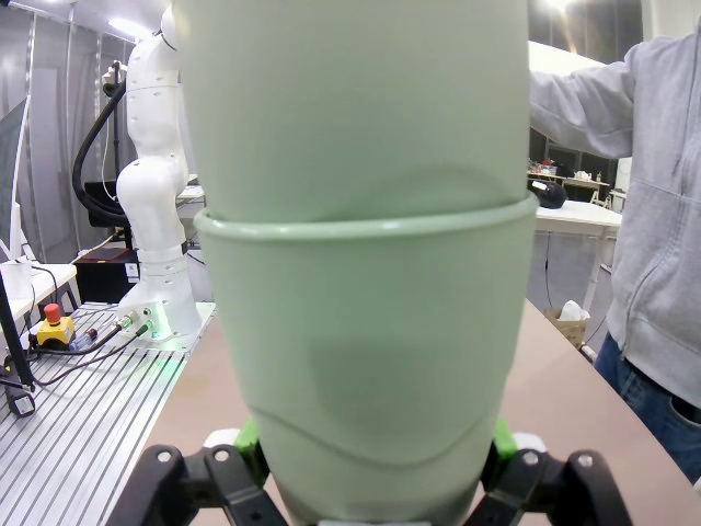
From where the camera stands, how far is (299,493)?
89mm

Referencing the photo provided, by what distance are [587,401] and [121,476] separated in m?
0.67

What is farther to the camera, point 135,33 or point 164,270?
point 135,33

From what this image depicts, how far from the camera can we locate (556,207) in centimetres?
191.5

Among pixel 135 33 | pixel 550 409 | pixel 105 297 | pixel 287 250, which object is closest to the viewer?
pixel 287 250

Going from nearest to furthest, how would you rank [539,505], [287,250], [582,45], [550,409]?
[287,250]
[539,505]
[550,409]
[582,45]

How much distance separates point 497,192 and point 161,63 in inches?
30.61

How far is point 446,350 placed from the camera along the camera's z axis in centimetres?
6.8

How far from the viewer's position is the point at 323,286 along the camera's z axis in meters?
0.06

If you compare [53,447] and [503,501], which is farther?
[53,447]

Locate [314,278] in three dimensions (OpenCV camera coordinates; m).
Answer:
(-0.006, 0.000, 0.062)

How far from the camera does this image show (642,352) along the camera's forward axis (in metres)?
0.48

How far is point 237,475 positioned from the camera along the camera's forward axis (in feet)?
0.28

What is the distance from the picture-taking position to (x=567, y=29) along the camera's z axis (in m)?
4.78

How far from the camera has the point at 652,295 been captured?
18.07 inches

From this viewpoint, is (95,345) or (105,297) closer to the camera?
(95,345)

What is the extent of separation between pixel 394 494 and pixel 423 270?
56 millimetres

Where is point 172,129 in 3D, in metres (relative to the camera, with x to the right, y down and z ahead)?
(-0.359, -0.294, 0.698)

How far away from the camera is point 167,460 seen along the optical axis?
0.08 meters

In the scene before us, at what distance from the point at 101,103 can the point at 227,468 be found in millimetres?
5274

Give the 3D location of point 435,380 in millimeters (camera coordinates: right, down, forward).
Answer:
(16, 19, 70)

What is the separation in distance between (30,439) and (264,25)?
2.480ft

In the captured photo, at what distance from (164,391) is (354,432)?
2.310 feet
